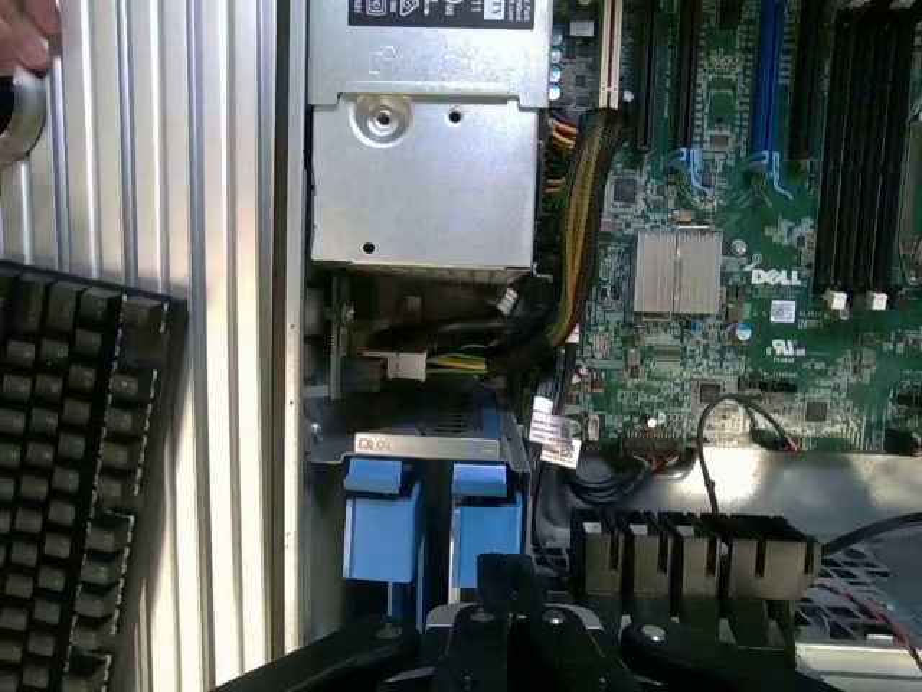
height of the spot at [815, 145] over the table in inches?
Approx. 0.6 in.

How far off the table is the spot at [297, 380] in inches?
Approx. 6.7 in.

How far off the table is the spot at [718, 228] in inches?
Approx. 0.7 in.

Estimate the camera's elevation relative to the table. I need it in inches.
Approx. 12.7 in.

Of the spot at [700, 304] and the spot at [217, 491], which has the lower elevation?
The spot at [217, 491].

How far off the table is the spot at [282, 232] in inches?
Approx. 6.7 in.

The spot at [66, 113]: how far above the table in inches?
Approx. 0.0 in.

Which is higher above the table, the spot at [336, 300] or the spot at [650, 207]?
The spot at [336, 300].

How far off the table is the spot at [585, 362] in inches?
Approx. 0.8 in.

